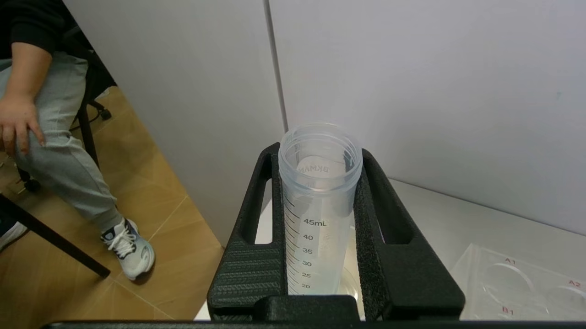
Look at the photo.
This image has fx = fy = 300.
How long is it, the white sneaker?
A) 70 cm
B) 13 cm
C) 23 cm
D) 40 cm
C
Give me the range from the camera to the seated person.
A) 93 cm
B) 144 cm
C) 347 cm
D) 224 cm
A
Give the 3D distance separating the emptied test tube @ (318, 200) and the seated person @ (46, 123).
A) 53 cm
B) 115 cm
C) 24 cm
B
